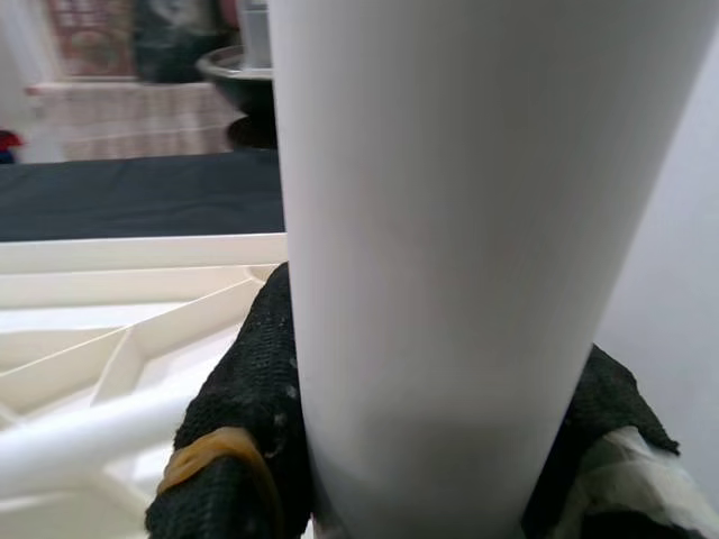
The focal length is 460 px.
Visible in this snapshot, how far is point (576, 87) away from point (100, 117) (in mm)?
1143

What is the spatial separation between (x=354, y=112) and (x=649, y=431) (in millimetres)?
57

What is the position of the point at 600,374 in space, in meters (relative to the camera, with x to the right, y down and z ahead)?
(0.035, 0.016, 0.068)

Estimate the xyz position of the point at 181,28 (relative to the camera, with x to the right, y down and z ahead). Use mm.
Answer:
(-373, -487, 936)

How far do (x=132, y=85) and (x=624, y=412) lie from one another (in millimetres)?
1104

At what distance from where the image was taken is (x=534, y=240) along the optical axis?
4.9cm

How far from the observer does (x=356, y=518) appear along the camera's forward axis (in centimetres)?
6.1

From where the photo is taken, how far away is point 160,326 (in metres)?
0.312

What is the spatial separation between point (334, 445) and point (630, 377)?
0.046m

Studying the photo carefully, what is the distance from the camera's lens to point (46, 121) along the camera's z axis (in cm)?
96.8

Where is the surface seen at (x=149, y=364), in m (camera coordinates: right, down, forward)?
(-0.144, 0.068, 0.308)

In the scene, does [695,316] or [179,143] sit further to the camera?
[179,143]

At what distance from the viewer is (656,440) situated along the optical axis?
61mm

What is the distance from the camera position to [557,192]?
46 mm

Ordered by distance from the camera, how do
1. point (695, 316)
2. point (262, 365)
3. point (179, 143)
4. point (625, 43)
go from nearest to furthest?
1. point (625, 43)
2. point (262, 365)
3. point (695, 316)
4. point (179, 143)

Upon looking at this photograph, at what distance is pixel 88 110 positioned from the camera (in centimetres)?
96.6

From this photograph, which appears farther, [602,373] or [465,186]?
[602,373]

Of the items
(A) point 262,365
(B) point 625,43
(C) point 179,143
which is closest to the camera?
(B) point 625,43

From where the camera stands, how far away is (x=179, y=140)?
101.9 centimetres

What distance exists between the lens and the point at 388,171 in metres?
0.048

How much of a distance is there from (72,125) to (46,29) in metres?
0.182
